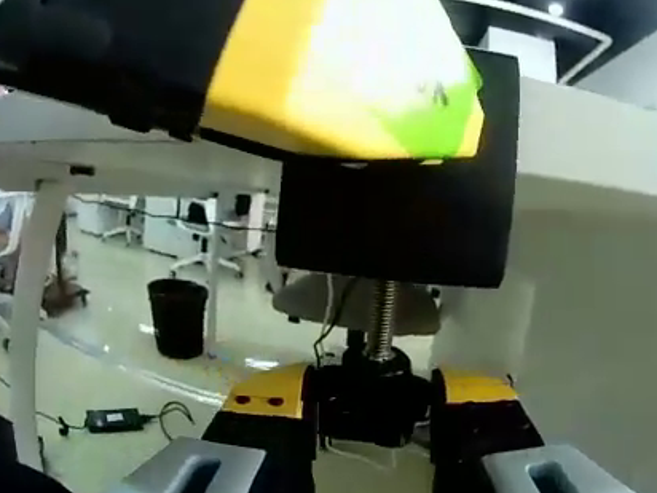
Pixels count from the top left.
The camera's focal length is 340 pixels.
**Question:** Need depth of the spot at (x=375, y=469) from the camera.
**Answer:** 77.4 cm

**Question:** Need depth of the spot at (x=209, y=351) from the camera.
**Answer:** 137.5 cm

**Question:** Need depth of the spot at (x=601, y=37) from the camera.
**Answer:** 205.3 cm

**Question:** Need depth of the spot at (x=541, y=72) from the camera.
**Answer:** 249.6 cm

